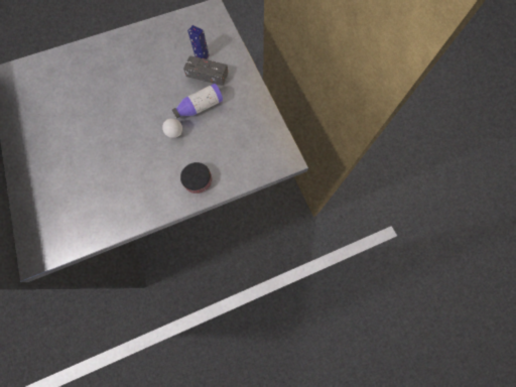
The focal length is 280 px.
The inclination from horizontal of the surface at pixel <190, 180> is 0 degrees.
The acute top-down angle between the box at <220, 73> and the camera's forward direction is 71 degrees.
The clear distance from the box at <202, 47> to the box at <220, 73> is 2.2 centimetres.
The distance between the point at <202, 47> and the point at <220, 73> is 10.5 centimetres.
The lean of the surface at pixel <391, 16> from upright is 0 degrees.
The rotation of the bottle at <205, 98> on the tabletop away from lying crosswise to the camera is 31 degrees.
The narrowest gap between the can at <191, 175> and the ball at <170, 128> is 10.3 centimetres.
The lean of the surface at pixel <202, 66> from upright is 90 degrees.
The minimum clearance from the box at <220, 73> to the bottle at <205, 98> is 2.8 centimetres.
